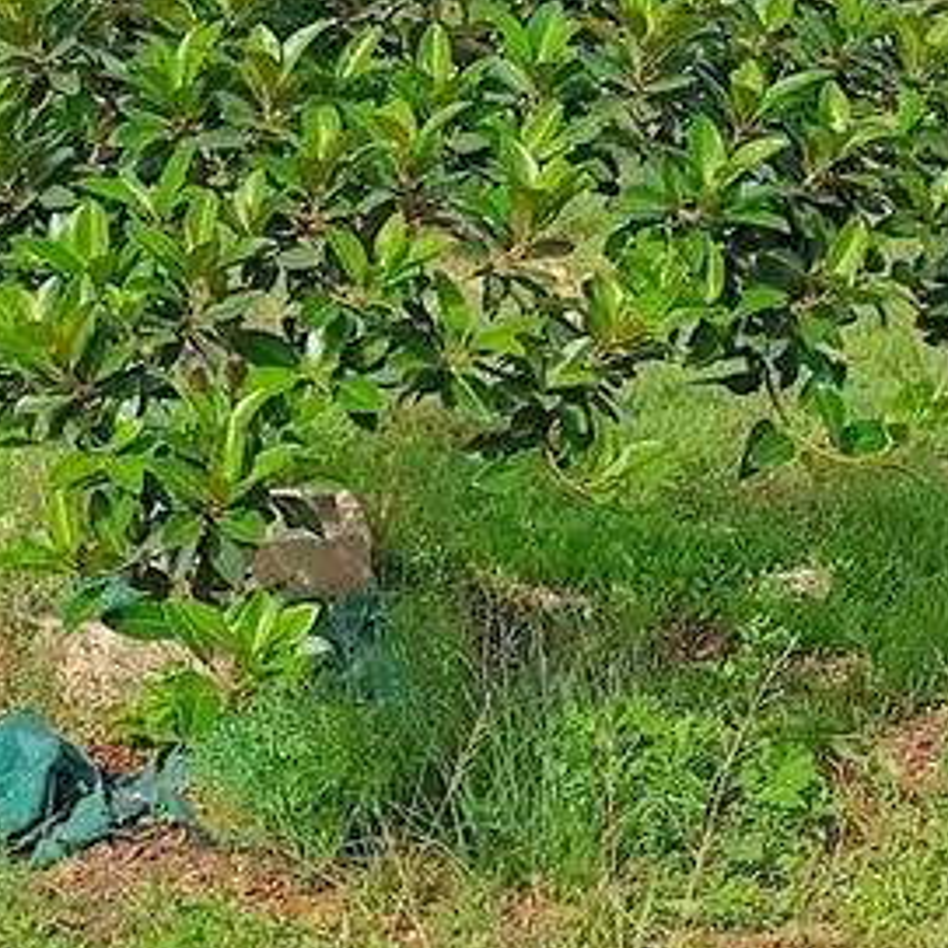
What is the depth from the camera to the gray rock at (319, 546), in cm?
525.4
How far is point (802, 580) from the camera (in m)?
5.609
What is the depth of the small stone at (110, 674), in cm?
510.2
